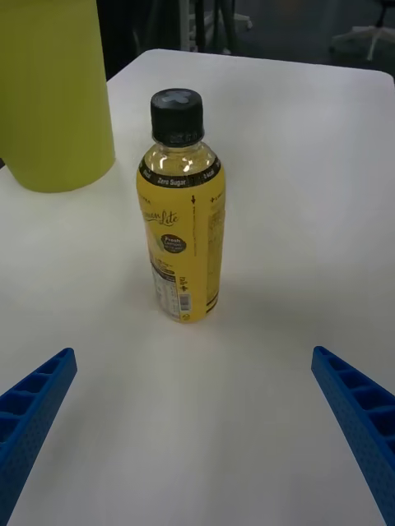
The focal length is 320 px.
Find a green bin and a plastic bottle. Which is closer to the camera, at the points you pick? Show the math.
Green bin: at (53, 99), depth ≈ 36.5 cm
Plastic bottle: at (178, 237), depth ≈ 22.6 cm
Comparison: 22.6 < 36.5
Closer to the camera: plastic bottle
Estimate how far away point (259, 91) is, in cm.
67.3
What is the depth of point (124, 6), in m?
1.577
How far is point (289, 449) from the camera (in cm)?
25.1
